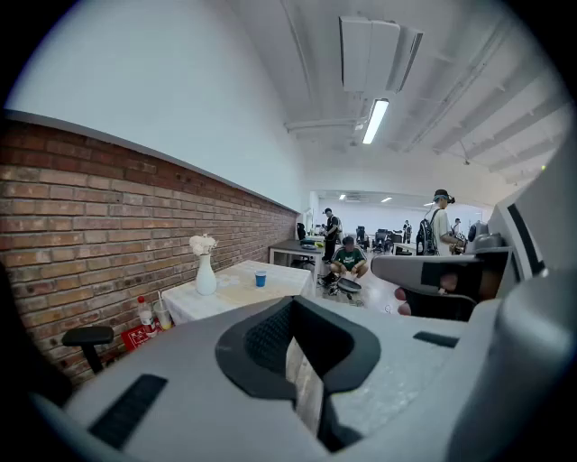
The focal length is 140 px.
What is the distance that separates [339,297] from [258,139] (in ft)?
7.935

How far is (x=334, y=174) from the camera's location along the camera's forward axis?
337.6 cm

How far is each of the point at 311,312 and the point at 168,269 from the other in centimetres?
92.9

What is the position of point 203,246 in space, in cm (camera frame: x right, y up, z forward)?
(-36.9, -7.1, 52.4)

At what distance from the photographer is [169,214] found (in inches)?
25.12

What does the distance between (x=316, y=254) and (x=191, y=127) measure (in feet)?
6.040

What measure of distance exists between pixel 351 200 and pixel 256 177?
5126 mm

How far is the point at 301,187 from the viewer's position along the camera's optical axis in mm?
3378

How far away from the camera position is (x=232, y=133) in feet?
2.847

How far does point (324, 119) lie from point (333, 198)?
164.22 inches

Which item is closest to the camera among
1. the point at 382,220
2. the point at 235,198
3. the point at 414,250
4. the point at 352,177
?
the point at 235,198

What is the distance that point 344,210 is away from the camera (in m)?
5.550

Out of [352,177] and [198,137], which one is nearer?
[198,137]

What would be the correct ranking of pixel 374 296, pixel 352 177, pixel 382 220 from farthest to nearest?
pixel 382 220 → pixel 352 177 → pixel 374 296

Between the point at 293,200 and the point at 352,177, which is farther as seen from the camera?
the point at 352,177

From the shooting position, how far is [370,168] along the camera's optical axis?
123.09 inches

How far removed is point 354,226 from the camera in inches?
215.31

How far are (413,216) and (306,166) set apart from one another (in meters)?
5.126

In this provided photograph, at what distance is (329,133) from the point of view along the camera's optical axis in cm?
252.1

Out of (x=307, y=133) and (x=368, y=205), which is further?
(x=368, y=205)

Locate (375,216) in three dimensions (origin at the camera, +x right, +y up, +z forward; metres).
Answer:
(3.621, 0.598, 5.173)

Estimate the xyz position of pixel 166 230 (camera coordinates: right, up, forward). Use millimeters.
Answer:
(-702, -2, 621)

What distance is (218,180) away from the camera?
91.6 centimetres
